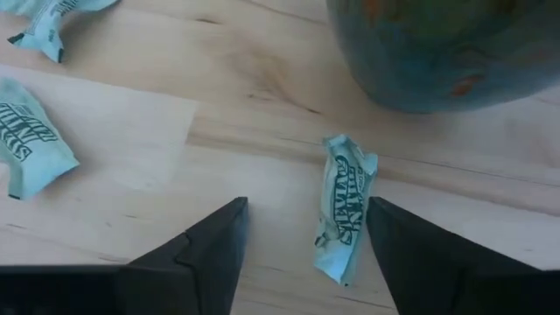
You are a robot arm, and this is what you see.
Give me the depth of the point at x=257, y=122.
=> 12.5 cm.
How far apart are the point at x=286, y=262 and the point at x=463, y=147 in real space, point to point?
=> 9.0 cm.
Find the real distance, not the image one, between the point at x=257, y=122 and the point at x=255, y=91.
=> 1.5 cm.
